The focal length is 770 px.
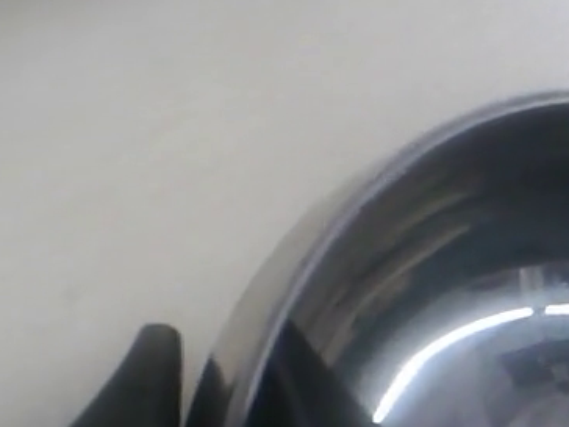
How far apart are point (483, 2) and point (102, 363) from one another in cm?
12.9

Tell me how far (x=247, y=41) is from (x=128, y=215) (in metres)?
0.050

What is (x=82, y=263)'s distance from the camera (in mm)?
155

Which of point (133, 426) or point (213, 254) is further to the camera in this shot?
point (213, 254)

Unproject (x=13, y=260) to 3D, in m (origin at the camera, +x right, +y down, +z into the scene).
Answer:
(-0.055, 0.009, 0.151)

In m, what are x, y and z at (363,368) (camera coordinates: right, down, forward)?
(0.015, 0.030, 0.149)

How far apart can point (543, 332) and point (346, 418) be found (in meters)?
0.083

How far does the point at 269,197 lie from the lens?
0.558 ft

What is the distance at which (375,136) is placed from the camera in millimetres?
181

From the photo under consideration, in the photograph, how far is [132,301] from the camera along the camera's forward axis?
156mm

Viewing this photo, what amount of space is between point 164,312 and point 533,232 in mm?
77

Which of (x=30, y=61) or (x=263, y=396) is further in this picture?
(x=30, y=61)

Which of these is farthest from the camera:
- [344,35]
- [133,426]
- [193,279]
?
[344,35]

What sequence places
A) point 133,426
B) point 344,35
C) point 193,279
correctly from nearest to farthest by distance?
1. point 133,426
2. point 193,279
3. point 344,35

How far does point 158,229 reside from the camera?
16.1 centimetres

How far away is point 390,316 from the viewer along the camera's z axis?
6.03 inches

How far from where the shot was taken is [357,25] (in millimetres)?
188

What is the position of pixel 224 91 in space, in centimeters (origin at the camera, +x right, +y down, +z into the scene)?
(-1.4, -2.8, 17.4)

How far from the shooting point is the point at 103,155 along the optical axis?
6.38 inches

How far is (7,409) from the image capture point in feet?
0.471

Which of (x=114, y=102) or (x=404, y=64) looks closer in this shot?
(x=114, y=102)

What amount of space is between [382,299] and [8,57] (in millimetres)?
93

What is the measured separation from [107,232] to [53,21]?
0.161ft
